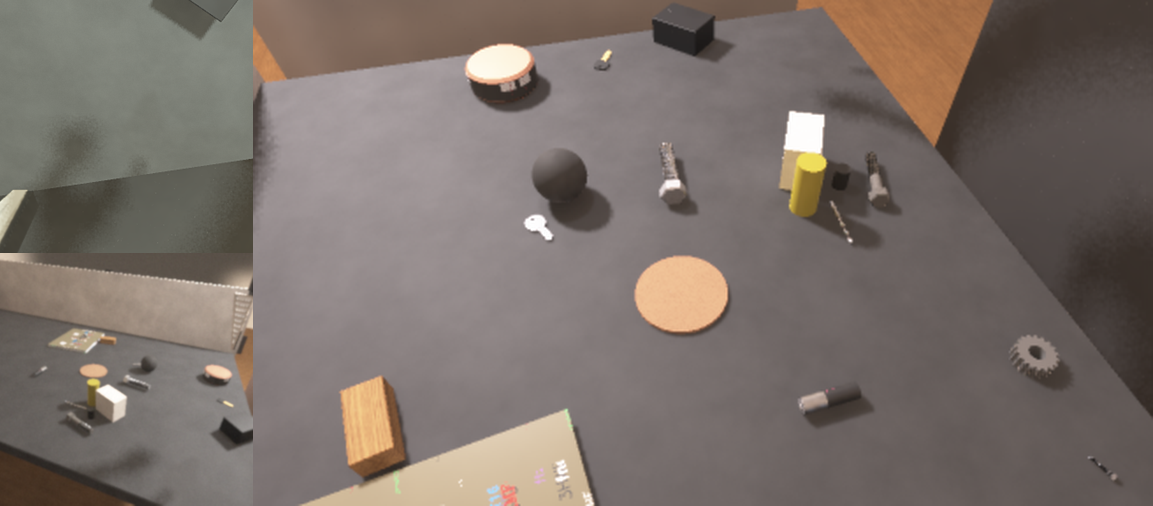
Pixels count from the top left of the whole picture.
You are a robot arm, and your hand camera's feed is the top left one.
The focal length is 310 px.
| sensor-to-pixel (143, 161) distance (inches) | 14.7 |
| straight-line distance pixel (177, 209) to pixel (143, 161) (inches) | 15.5 |
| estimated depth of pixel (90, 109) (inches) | 13.2 |
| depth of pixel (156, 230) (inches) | 27.7 |
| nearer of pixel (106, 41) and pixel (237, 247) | pixel (106, 41) |
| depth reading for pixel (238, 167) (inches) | 29.4 |
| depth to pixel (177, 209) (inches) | 28.5 |
